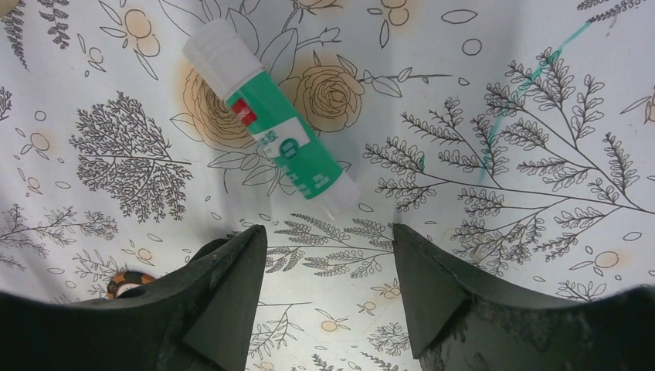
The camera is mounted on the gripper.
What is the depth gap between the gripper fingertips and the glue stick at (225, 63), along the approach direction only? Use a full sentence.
Counting only the direction the gripper points, the glue stick at (225, 63) is ahead of the jaw tips by 2.5 cm.

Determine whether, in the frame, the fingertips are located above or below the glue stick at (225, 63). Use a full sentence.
The fingertips appear below the glue stick at (225, 63) in the frame.

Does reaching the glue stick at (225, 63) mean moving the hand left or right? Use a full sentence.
Horizontally, the glue stick at (225, 63) is offset from the gripper to the left.

